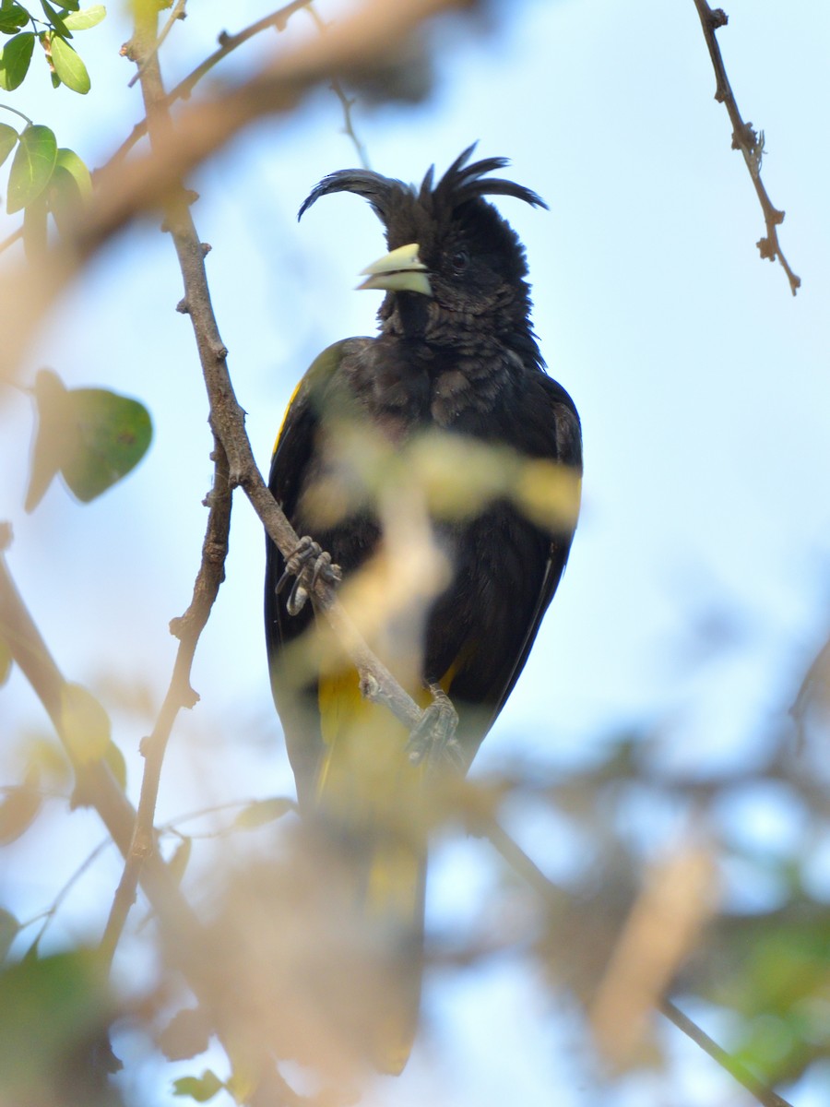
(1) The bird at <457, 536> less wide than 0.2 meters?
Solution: Yes
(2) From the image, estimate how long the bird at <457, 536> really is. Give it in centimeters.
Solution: I'd guess 31.0 centimeters.
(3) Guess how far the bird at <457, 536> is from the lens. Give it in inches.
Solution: Roughly 24.6 inches from the viewpoint.
